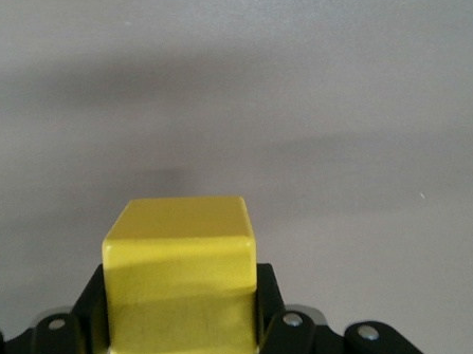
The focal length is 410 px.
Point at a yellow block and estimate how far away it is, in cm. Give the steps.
Location: (180, 256)
Opposite edges: (106, 290), (255, 286)
Apparent span = sqrt((255 - 106)^2 + (290 - 286)^2) = 149 px
True span ≈ 4.8 cm
Distance = focal length * true span / apparent span = 410 * 4.8 / 149 = 13.2 cm
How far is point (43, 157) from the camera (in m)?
0.254
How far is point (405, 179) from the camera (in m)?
0.255
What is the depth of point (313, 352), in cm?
10.5
